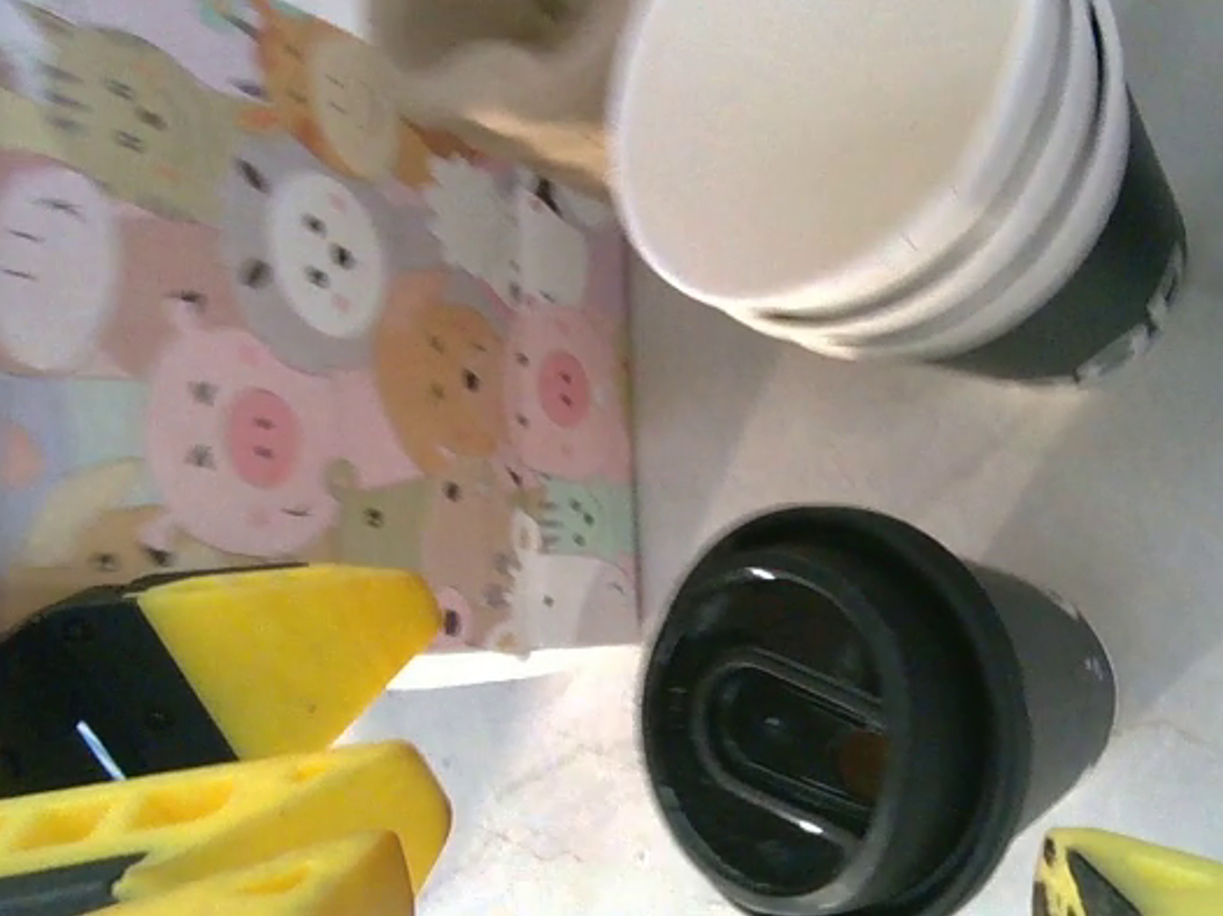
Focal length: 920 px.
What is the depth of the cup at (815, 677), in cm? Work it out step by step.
Actual size ≈ 8.0 cm
Opposite edges: (694, 567), (1004, 848)
Size in pixels = √((1004 - 694)² + (848 - 567)²) = 418 px
Depth = focal length × actual size / size in pixels = 920 × 8.0 / 418 = 17.6 cm
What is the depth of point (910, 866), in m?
0.16
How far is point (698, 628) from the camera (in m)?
0.19
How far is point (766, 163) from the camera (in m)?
0.16
